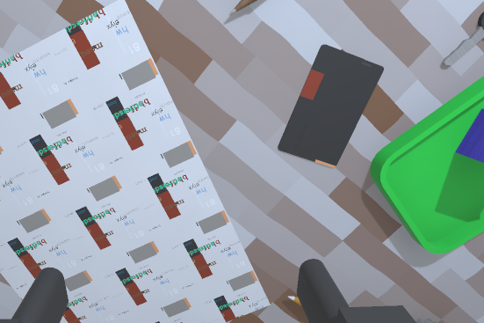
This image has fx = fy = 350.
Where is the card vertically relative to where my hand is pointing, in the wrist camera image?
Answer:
up by 0.045 m
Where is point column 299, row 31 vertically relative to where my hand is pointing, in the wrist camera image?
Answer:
up by 0.100 m
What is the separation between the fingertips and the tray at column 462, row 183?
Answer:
0.285 m
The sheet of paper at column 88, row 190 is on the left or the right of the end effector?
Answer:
left
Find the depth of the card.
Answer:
0.274 m
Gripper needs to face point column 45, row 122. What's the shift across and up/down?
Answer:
left by 0.107 m, up by 0.034 m
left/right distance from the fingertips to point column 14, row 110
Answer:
left by 0.129 m
